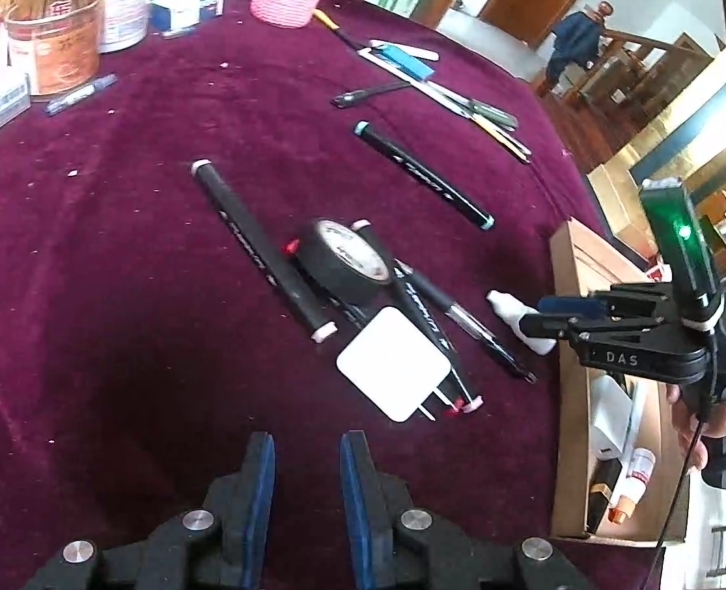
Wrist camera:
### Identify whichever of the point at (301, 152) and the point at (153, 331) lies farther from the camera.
The point at (301, 152)

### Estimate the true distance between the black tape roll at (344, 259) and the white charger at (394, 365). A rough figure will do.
~63 mm

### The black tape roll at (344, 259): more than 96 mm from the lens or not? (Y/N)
Y

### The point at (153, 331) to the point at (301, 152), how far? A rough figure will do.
~186 mm

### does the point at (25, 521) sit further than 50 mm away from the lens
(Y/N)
Y

